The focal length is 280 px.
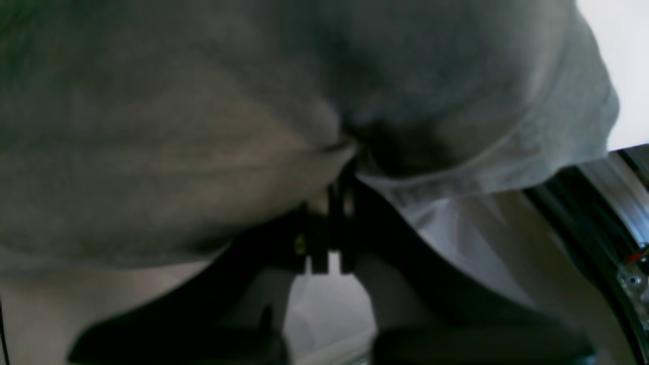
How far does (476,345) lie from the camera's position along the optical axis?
0.127ft

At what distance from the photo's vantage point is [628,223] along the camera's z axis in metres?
0.568

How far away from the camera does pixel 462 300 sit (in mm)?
52

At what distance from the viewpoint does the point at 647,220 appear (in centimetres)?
56.2

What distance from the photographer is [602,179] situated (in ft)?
1.992

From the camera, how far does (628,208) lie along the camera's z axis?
578mm

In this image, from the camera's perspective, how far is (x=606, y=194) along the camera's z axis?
1.954 ft

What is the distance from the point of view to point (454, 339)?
0.039 meters

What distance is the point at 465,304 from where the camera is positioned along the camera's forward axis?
52 mm
